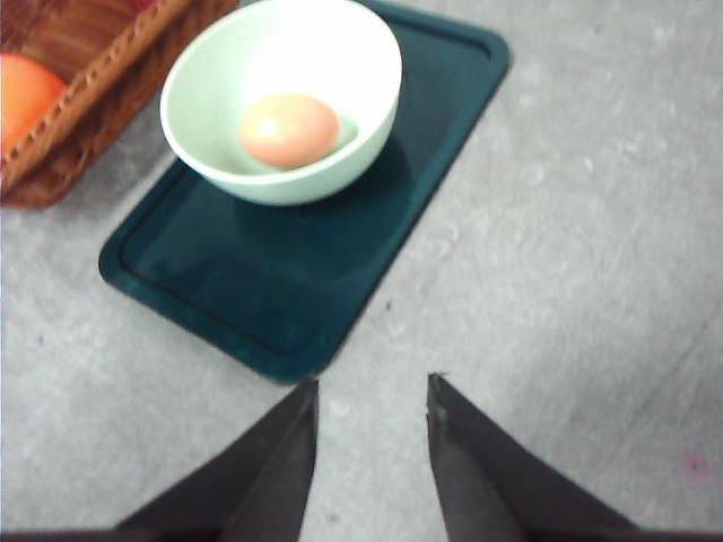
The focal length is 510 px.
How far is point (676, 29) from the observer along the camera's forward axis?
33.6 cm

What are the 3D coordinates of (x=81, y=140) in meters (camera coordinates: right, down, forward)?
(-0.187, -0.083, 0.331)

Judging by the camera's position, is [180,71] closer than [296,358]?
No

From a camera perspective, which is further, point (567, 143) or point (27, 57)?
point (27, 57)

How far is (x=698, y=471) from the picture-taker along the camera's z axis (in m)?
0.225

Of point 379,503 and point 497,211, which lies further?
point 497,211

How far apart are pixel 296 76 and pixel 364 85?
0.049 metres

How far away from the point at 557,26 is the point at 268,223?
0.782 feet

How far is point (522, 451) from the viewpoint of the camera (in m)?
0.088

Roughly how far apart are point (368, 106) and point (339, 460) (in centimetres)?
19.9

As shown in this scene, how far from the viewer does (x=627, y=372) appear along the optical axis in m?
0.248

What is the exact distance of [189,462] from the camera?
0.844ft

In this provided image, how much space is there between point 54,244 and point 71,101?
94 mm

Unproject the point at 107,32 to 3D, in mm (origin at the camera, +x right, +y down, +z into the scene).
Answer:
(-209, -189, 408)

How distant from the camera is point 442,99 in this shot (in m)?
0.332

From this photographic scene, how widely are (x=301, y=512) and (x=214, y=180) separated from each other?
0.192 metres

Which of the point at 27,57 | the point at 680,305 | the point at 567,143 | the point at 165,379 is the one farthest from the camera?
the point at 27,57

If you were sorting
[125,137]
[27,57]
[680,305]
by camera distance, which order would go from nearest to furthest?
[680,305] → [125,137] → [27,57]

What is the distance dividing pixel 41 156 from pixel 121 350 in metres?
0.116

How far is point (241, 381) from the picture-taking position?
0.893ft

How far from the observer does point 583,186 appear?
29.5cm

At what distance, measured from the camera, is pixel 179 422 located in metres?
0.267

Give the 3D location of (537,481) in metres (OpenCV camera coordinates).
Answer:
(0.025, 0.032, 0.078)
